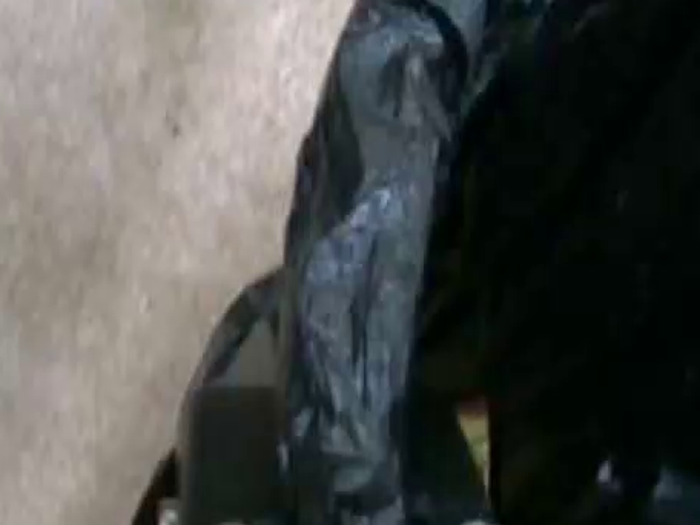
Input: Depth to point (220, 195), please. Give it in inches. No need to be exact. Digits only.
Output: 15
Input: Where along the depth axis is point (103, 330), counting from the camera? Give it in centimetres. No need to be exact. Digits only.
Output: 33
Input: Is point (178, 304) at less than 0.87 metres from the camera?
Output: yes
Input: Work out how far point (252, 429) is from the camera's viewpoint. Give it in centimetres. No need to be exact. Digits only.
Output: 12
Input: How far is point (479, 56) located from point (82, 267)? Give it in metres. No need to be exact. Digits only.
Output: 0.24
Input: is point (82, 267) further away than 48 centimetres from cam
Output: no
